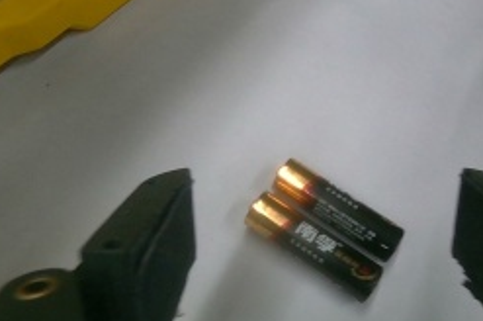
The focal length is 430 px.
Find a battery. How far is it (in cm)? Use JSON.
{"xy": [276, 220], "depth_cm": 14.5}
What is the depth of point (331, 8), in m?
0.215
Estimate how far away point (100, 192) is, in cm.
15.3
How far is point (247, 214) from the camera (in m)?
0.148
